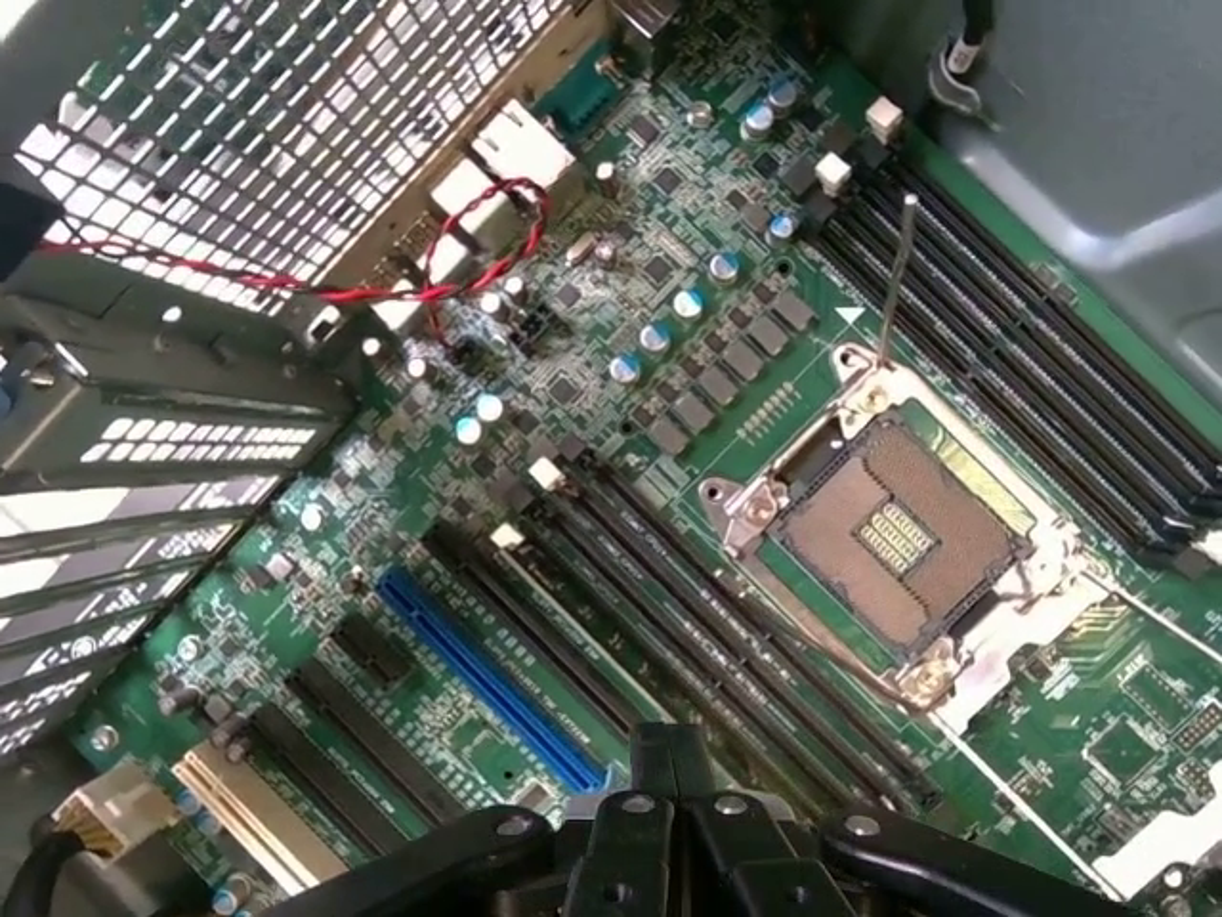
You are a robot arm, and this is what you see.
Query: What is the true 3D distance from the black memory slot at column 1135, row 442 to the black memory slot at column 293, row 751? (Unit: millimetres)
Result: 264
